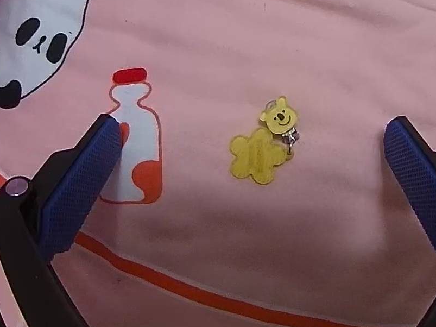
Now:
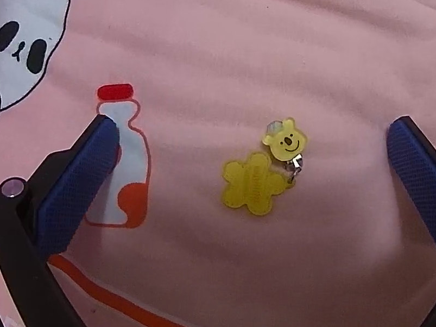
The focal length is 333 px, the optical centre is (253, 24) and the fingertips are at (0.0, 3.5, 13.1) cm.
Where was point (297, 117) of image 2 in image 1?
[290, 96]
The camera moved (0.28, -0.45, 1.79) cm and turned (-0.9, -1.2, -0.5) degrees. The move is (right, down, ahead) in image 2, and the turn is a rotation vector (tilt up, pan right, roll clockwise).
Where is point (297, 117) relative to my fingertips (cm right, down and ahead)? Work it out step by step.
Match in image 1: (290, 96)
Lens distortion: small
Corrected for the turn = (290, 96) rotated by (0.9, 1.2, 0.5) degrees = (296, 91)
Shift in y = 91 - 117 = -26 px
Pixels from centre = 91 - 24 = 67 px
Depth = (focal length * move down - pixels from centre * move ahead) / shift = (333 * (-0.45) - 67 * 1.79) / (-26) = (-149.85 - 119.93) / (-26) = -269.78 / (-26) = 10.4 cm
Right of the camera = (x - centre x) * depth / focal length = (297 - 253) * 10.4 / 333 = 1.4 cm
Down from the camera = (y - centre y) * depth / focal length = (117 - 24) * 10.4 / 333 = 2.9 cm
From the fingertips = (right, down, depth) - fingertips = (1.4, 2.9, 10.4) - (0.0, 3.5, 13.1) = (1.4, -0.6, -2.7) cm
Between the fingers? maybe
